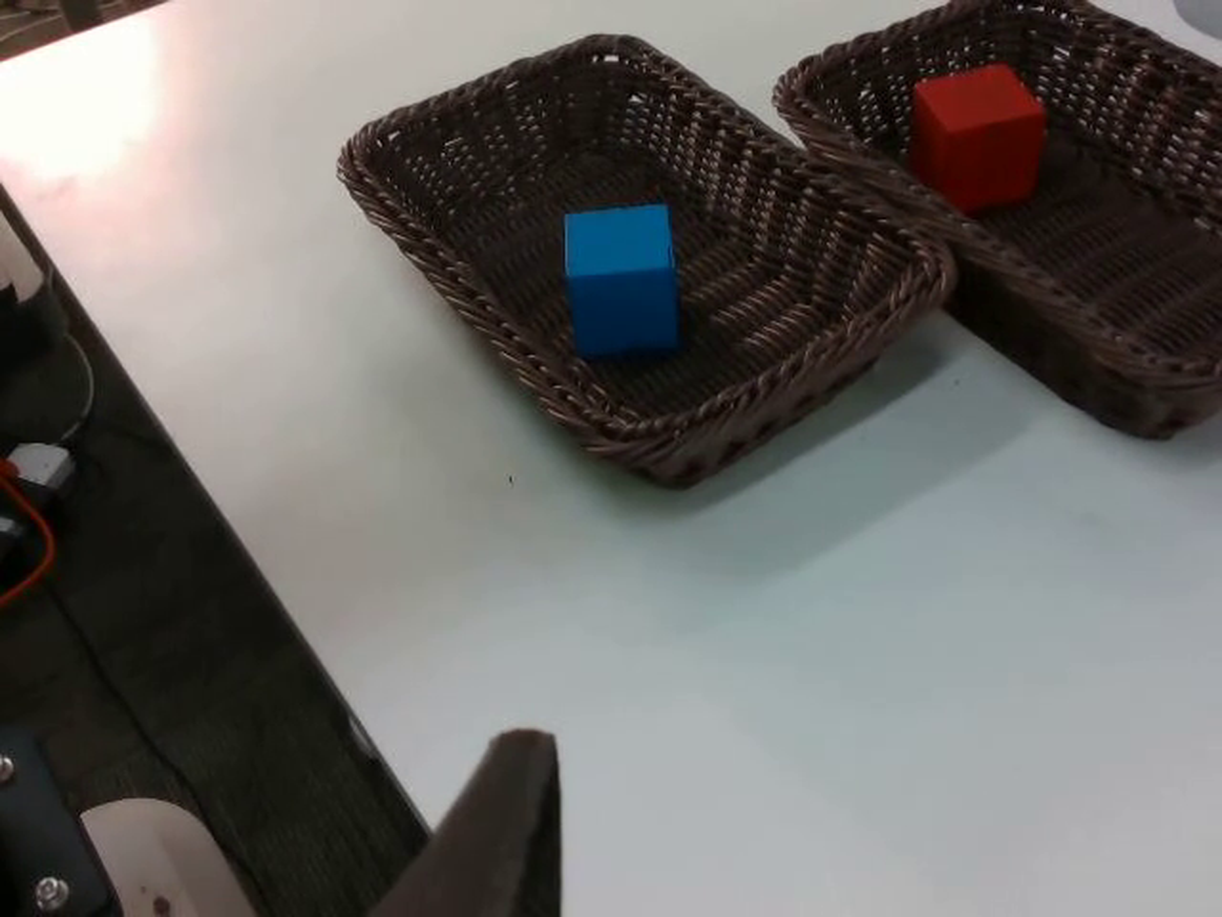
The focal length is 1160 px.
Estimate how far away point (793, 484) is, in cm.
51.3
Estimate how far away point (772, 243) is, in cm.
59.1
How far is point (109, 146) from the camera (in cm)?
74.2
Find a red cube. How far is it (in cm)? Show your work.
Position in the image: (978, 123)
Edge pixels: (962, 74), (992, 206)
Size in pixels = sqrt((992 - 962)^2 + (206 - 74)^2) = 135 px
Actual size ≈ 6.8 cm
Depth = focal length * actual size / size in pixels = 1160 * 6.8 / 135 = 58.4 cm
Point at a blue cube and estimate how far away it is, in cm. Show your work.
Position in the image: (621, 277)
Edge pixels: (614, 208), (628, 353)
Size in pixels = sqrt((628 - 614)^2 + (353 - 208)^2) = 146 px
Actual size ≈ 6.8 cm
Depth = focal length * actual size / size in pixels = 1160 * 6.8 / 146 = 54.0 cm
